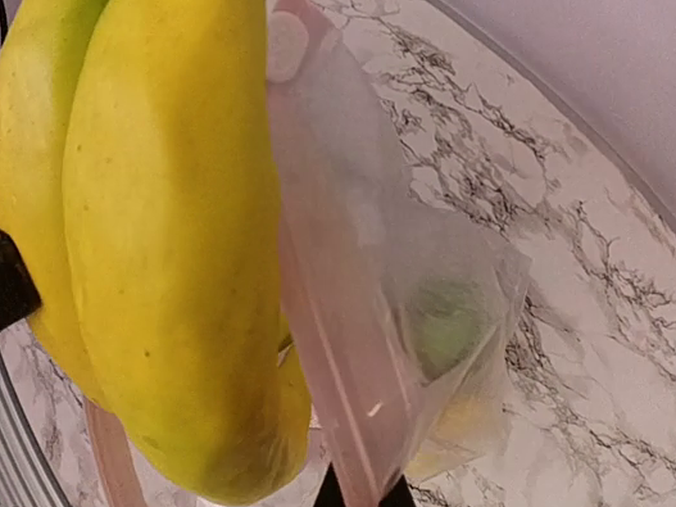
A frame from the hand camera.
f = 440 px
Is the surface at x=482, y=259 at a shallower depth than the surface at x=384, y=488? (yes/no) no
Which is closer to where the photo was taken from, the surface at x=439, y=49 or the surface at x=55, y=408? the surface at x=55, y=408
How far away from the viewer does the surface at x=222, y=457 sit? about 6.7 cm
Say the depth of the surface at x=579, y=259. about 39.7 cm
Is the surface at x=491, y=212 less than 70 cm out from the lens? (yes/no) yes
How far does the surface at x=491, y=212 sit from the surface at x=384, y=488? about 38.5 cm
